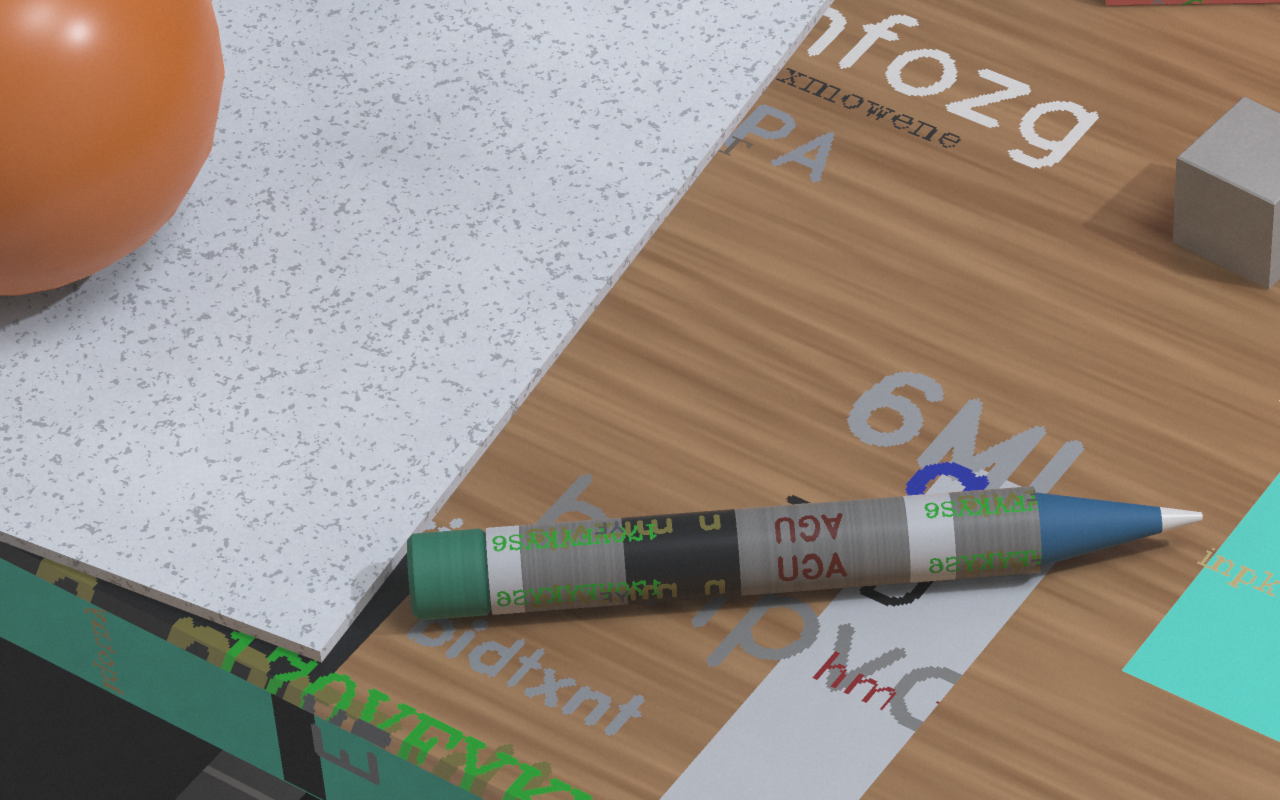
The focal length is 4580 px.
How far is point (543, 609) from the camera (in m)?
0.79
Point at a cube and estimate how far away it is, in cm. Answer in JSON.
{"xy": [1233, 193], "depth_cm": 83.7}
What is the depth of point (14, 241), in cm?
81.8
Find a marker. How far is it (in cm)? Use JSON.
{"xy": [765, 550], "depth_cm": 78.7}
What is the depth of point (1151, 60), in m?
0.89
